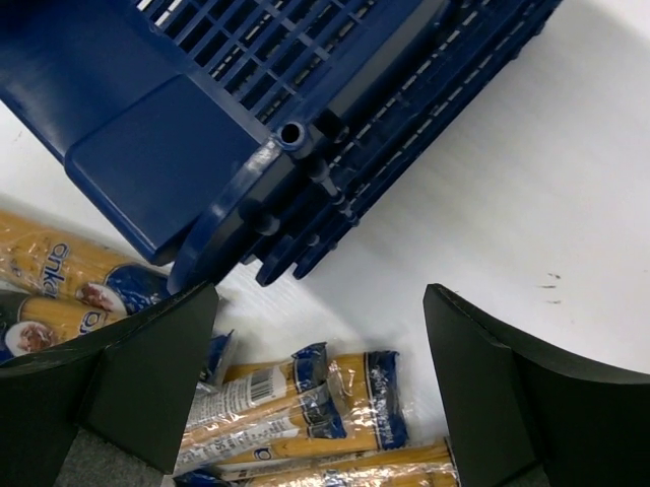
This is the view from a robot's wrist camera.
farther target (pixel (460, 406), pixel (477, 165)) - Pixel (477, 165)
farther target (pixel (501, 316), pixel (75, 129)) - Pixel (501, 316)
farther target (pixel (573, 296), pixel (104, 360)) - Pixel (573, 296)
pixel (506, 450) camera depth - 7.8 cm
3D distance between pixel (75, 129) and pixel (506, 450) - 18.8 cm
